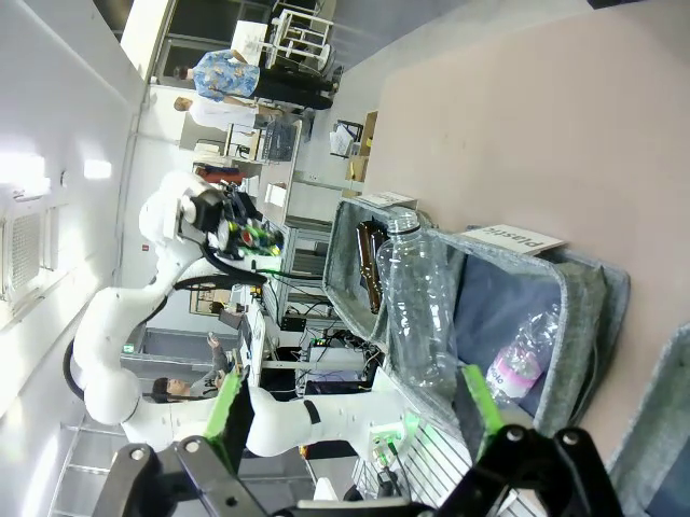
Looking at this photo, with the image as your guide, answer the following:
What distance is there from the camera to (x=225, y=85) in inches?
147.31

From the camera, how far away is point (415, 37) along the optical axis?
248.7 cm

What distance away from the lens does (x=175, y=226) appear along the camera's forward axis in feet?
2.336

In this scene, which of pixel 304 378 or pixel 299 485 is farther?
pixel 299 485

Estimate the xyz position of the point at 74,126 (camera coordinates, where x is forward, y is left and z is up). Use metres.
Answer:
(2.680, 2.374, 1.217)

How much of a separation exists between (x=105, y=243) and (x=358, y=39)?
373.9 cm

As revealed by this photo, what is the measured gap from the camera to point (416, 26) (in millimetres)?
2471

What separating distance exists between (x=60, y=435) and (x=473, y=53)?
14.079 feet

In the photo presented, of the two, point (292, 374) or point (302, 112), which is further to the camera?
point (302, 112)

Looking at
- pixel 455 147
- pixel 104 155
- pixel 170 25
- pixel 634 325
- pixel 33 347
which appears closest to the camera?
pixel 634 325

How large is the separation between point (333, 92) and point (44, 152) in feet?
10.129

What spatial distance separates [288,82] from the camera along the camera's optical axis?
397.0cm

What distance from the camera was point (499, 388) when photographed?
1.294ft

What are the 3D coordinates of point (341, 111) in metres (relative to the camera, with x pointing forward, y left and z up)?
(3.812, 0.045, 1.593)

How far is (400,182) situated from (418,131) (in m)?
0.111

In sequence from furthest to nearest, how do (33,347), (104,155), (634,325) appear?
(104,155)
(33,347)
(634,325)

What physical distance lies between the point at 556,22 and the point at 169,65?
19.168ft

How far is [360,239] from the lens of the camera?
806 mm

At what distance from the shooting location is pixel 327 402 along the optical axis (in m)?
0.884

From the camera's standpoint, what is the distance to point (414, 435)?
83.9 cm

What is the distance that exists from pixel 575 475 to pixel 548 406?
0.254 m

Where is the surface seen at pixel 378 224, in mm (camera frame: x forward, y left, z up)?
(792, -69, 83)

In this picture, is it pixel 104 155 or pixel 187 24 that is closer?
pixel 104 155
